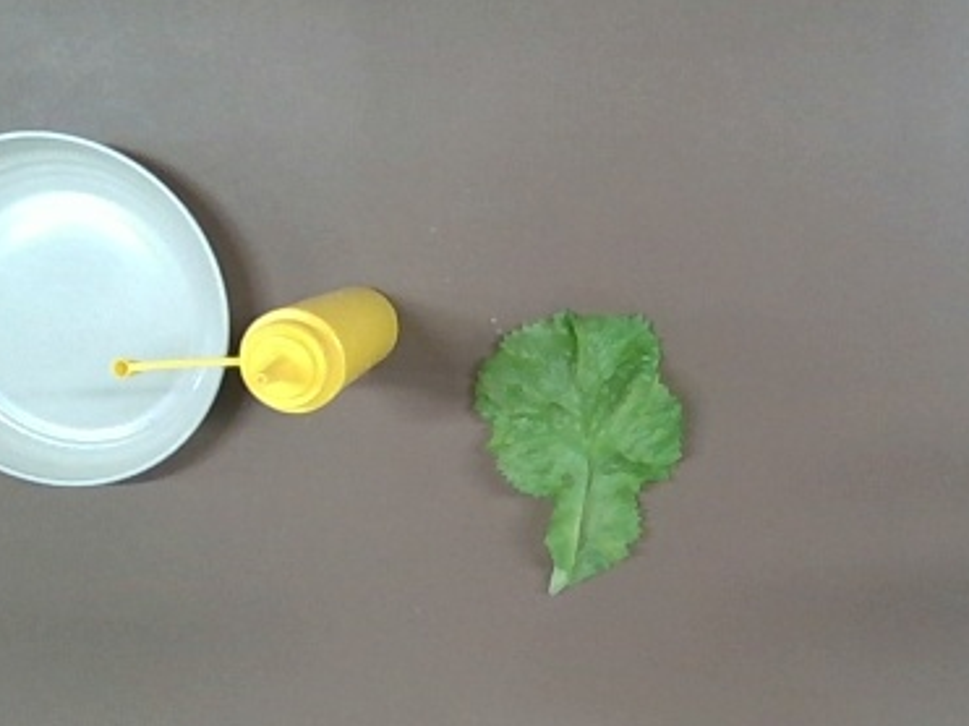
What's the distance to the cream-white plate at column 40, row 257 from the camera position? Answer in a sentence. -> It's roughly 22.6 in from the lens.
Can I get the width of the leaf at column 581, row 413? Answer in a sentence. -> I'd put it at 4.3 in.
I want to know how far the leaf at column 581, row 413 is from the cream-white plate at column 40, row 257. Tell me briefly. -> Somewhere around 12.7 in.
